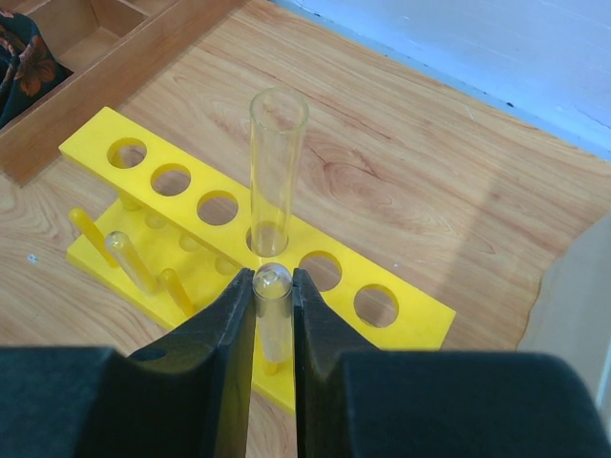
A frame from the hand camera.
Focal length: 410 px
> Distance, the spot at x=278, y=80 to the spot at x=223, y=314 in millimeters? Number only.
332
> Estimate the true distance between the spot at x=111, y=80 and the spot at x=455, y=208. [millimeters] Number only.
304
> In terms of depth, which comes first from the camera: the spot at x=574, y=99 or the spot at x=598, y=290?
spot at x=598, y=290
> I'd like to know the distance between the spot at x=574, y=99 and the spot at x=445, y=308. [millimeters] Number only.
312
> Which is the more distant of the spot at x=445, y=308 and the spot at x=223, y=314?
spot at x=445, y=308
> For this image, determine the depth of the spot at x=278, y=80. [millimeters] Number only.
388
> How far does the camera sit from the spot at x=111, y=80 in millimeters? Number only.
333
> How far off is the spot at x=455, y=208 from whoever took this picture in millimeters? Number only.
339
